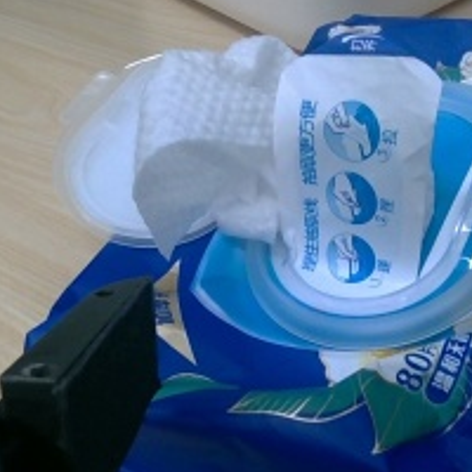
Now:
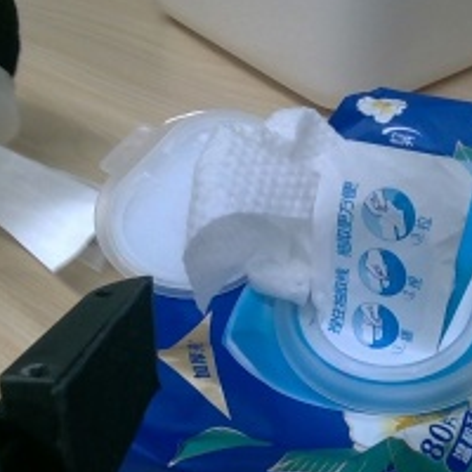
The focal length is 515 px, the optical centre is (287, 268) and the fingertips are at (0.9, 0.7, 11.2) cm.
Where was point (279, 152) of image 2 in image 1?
[234, 79]
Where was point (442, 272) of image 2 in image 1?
[414, 191]
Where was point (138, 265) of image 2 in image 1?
[98, 216]
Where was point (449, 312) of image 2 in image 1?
[429, 238]
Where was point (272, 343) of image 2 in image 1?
[243, 286]
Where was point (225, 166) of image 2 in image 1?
[171, 94]
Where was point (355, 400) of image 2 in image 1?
[331, 337]
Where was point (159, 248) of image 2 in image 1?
[120, 198]
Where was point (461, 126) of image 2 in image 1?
[441, 45]
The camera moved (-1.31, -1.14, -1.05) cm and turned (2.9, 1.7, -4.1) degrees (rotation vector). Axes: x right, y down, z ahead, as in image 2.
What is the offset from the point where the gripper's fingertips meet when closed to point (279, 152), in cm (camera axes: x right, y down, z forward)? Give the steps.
In image 1: (234, 79)
Lens distortion: small
Without the rotation = (234, 79) rotated by (-2.9, -1.7, 4.1) degrees = (232, 104)
Parallax in y = 104 - 152 = -48 px
Pixels from centre = 104 - 268 = -164 px
Depth = (focal length × move down - pixels from centre × move ahead) / parallax = (515 × (-1.14) - (-164) × (-1.05)) / (-48) = (-587.1 - 172.2) / (-48) = -759.3 / (-48) = 15.8 cm
Right of the camera = (x - centre x) × depth / focal length = (279 - 287) × 15.8 / 515 = -0.2 cm
Down from the camera = (y - centre y) × depth / focal length = (152 - 268) × 15.8 / 515 = -3.6 cm
Offset = (right, down, depth) - fingertips = (-0.2, -3.6, 15.8) - (0.9, 0.7, 11.2) = (-1.1, -4.3, 4.6) cm
Between the fingers? no
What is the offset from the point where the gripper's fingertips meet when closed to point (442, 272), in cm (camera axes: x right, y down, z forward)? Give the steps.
In image 1: (414, 191)
Lens distortion: small
Without the rotation = (414, 191) rotated by (-2.9, -1.7, 4.1) degrees = (401, 226)
Parallax in y = 226 - 272 = -46 px
Pixels from centre = 226 - 268 = -42 px
Depth = (focal length × move down - pixels from centre × move ahead) / parallax = (515 × (-1.14) - (-42) × (-1.05)) / (-46) = (-587.1 - 44.1) / (-46) = -631.2 / (-46) = 13.7 cm
Right of the camera = (x - centre x) × depth / focal length = (442 - 287) × 13.7 / 515 = 4.1 cm
Down from the camera = (y - centre y) × depth / focal length = (272 - 268) × 13.7 / 515 = 0.1 cm
Offset = (right, down, depth) - fingertips = (4.1, 0.1, 13.7) - (0.9, 0.7, 11.2) = (3.2, -0.6, 2.5) cm
Between the fingers? no
